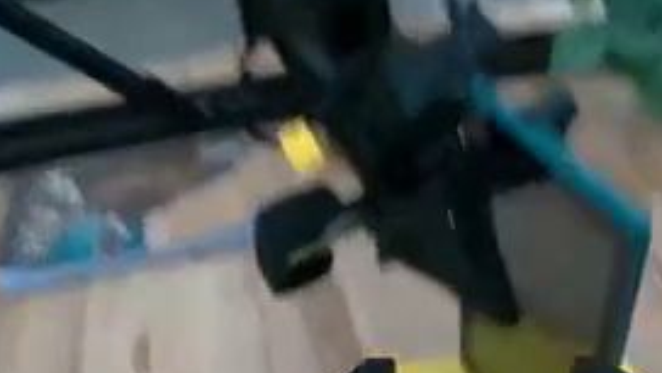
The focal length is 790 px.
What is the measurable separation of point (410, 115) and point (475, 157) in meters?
0.04

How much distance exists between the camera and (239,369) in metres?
0.50

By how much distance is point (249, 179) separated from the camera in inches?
26.50

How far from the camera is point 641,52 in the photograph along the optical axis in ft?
2.14

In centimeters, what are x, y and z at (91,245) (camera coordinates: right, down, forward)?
(-17.9, 4.6, 61.8)

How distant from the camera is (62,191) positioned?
69.5cm

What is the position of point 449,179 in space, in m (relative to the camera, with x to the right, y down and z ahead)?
(0.057, -0.003, 0.376)

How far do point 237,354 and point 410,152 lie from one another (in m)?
0.20

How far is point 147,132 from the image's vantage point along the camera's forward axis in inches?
29.44

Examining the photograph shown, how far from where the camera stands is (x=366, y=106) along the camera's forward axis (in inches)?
15.37

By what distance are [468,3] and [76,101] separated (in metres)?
0.54

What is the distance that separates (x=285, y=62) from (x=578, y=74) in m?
0.41

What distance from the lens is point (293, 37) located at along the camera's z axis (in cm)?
43.7

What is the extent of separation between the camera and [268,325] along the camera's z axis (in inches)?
20.77

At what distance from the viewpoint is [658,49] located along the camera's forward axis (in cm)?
64.7

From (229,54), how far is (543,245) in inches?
24.02

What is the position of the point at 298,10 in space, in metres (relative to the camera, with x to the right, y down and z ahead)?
(-0.015, -0.087, 0.411)

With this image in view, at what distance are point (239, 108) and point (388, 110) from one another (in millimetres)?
390
